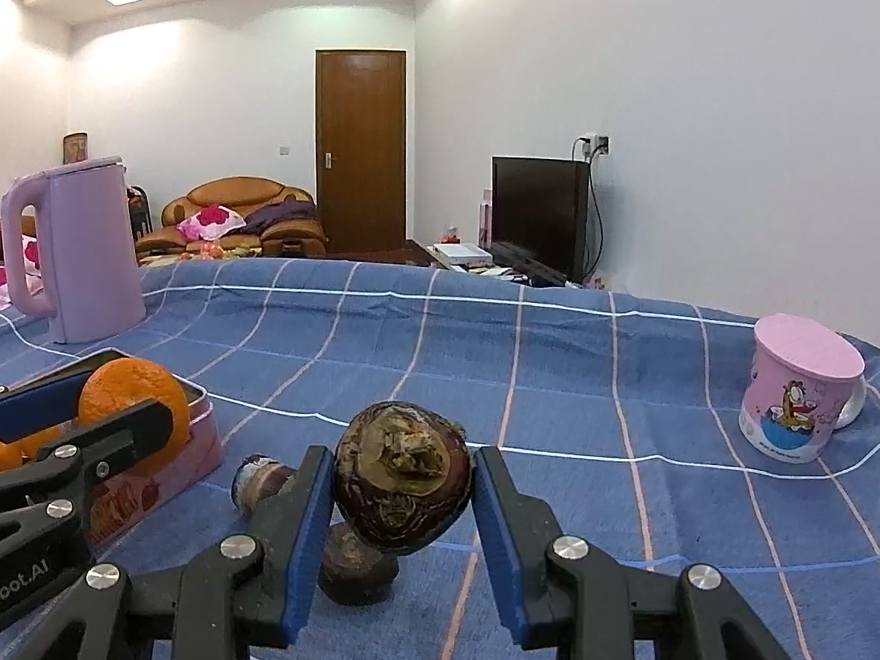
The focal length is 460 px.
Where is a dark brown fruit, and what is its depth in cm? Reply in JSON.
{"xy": [403, 478], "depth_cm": 10.8}
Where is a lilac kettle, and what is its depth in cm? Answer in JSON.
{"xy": [91, 298], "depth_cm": 45.7}
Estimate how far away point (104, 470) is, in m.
0.113
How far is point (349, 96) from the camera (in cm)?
396.1
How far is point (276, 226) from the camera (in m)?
3.364
